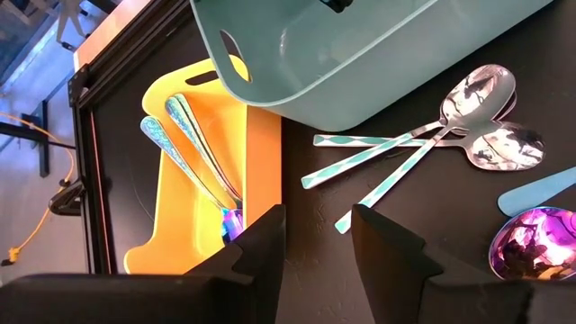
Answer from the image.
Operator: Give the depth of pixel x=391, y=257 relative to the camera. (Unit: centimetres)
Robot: ~7.3 centimetres
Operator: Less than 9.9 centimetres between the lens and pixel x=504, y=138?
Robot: no
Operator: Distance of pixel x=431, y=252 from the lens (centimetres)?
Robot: ~6.8 centimetres
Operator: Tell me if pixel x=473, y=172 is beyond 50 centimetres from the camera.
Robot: no
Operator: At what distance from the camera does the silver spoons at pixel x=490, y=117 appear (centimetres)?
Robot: ~20.9 centimetres
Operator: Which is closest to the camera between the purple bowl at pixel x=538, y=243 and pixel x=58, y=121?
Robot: the purple bowl at pixel x=538, y=243
